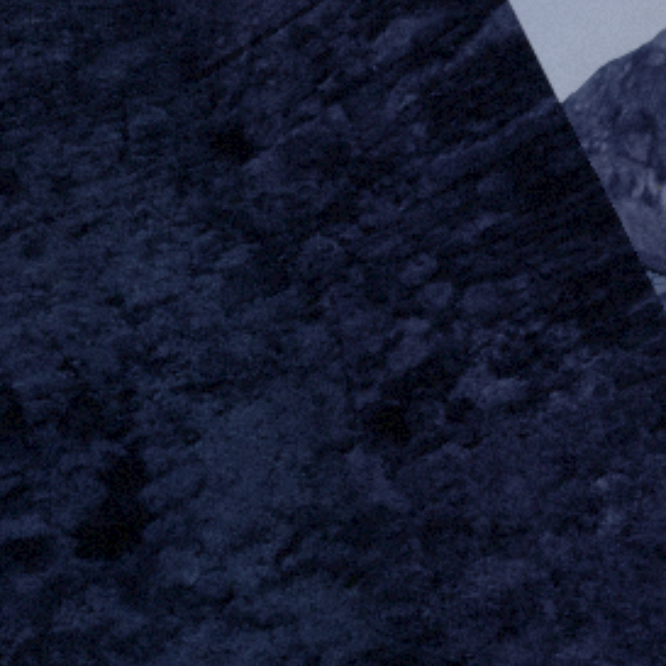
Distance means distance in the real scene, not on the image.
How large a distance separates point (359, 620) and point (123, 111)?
8.62 ft

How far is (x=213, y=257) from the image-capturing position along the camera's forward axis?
368cm

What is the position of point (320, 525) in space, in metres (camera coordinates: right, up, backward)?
(-0.07, -0.89, -3.55)

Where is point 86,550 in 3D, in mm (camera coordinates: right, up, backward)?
(-1069, -939, -3240)

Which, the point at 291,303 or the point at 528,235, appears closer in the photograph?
the point at 528,235

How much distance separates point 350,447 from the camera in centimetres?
363

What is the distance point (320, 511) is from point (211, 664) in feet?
2.71

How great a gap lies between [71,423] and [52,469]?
0.22 m

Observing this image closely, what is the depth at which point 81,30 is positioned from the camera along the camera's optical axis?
375 centimetres

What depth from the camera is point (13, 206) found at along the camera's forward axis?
3472 mm

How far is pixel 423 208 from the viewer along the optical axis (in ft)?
11.5

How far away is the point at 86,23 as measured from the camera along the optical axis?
376cm

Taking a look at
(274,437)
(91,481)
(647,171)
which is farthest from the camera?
(647,171)

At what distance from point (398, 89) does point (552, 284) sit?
1.08 m

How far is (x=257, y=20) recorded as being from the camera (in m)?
3.70

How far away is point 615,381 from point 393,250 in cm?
109

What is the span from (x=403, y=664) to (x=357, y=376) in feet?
4.36

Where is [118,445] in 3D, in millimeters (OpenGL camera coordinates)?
(-961, -503, -3374)

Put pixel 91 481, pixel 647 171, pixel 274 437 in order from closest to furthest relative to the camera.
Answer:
pixel 91 481 < pixel 274 437 < pixel 647 171

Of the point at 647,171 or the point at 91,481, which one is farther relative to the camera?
the point at 647,171

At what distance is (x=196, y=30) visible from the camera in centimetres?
381

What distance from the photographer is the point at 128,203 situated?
3624mm
